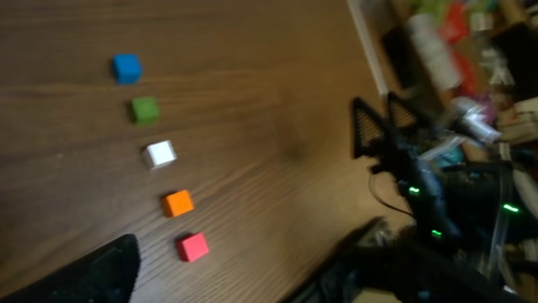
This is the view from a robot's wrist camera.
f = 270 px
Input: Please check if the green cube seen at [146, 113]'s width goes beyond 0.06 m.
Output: no
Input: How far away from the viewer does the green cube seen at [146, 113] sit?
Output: 0.352 m
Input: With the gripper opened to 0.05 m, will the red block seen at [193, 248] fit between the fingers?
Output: yes
